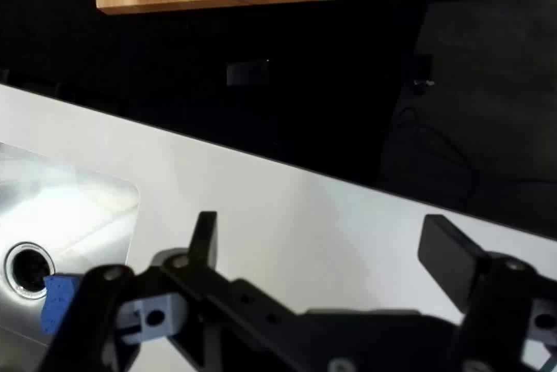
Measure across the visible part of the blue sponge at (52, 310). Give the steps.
Physical size ≈ 12.5 cm
Endpoints: (46, 332), (63, 274)
Size in the image = √((63 - 46)² + (332 - 274)²) = 60 px
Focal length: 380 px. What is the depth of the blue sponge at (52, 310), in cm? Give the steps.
Depth = focal length × physical size / size in the image = 380 × 12.5 / 60 = 79.2 cm
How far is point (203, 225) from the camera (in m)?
0.142
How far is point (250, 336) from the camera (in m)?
0.081
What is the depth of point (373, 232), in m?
0.458
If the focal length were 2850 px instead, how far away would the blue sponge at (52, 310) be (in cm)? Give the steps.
Depth = focal length × physical size / size in the image = 2850 × 12.5 / 60 = 593.8 cm
